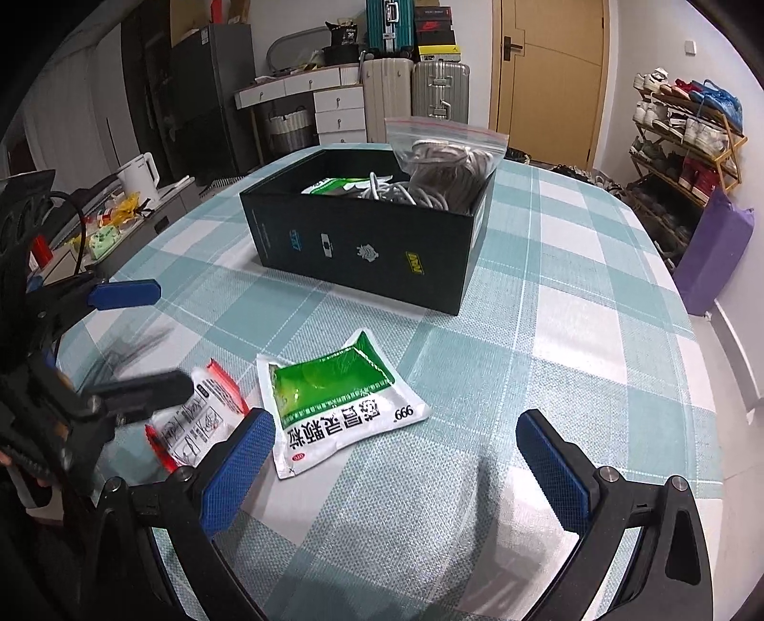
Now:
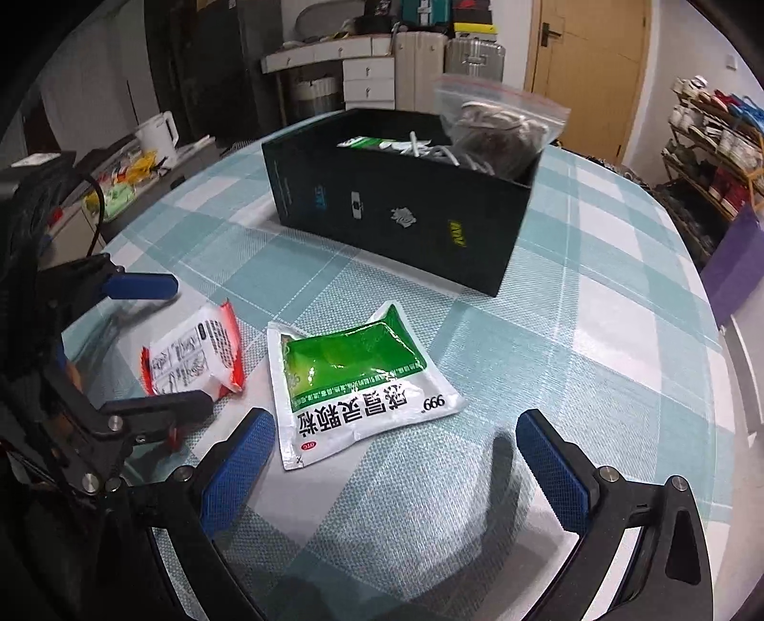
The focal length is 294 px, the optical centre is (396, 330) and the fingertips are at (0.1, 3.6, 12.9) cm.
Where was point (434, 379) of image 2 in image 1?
[403, 392]
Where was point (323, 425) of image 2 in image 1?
[310, 438]
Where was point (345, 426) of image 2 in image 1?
[328, 438]
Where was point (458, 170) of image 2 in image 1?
[409, 208]
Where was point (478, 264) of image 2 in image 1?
[437, 289]
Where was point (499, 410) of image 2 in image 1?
[464, 415]
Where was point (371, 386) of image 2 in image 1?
[348, 402]
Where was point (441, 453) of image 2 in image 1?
[413, 455]
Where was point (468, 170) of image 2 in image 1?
[418, 207]
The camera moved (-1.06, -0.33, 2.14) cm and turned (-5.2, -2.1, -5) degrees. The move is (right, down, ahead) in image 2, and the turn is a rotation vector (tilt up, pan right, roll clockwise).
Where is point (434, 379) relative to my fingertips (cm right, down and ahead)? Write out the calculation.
In image 1: (403, 392)
Lens distortion: small
With the camera's turn undone = (403, 392) rotated by (5.2, 2.1, 5) degrees = (409, 366)
Disparity in x = 409 - 434 = -25 px
Pixels from centre = 409 - 396 = 13 px
Depth = (focal length * move right - pixels from centre * move ahead) / disparity = (294 * (-1.06) - 13 * 2.14) / (-25) = (-311.64 - 27.82) / (-25) = -339.46 / (-25) = 13.6 cm
Right of the camera = (x - centre x) * depth / focal length = (434 - 396) * 13.6 / 294 = 1.8 cm
Down from the camera = (y - centre y) * depth / focal length = (379 - 330) * 13.6 / 294 = 2.3 cm
Offset = (right, down, depth) - fingertips = (1.8, 2.3, 13.6) - (0.1, 3.6, 12.9) = (1.7, -1.3, 0.7) cm
Between the fingers? maybe
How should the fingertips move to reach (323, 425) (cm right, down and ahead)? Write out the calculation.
In image 1: (310, 438)
Lens distortion: too large to triangulate
Depth by eye ≈ 11.7 cm
Right of the camera ≈ -3.1 cm
Down from the camera ≈ 4.0 cm
Offset = (right, down, depth) - fingertips = (-3.1, 4.0, 11.7) - (0.1, 3.6, 12.9) = (-3.2, 0.4, -1.2) cm
Between the fingers? maybe
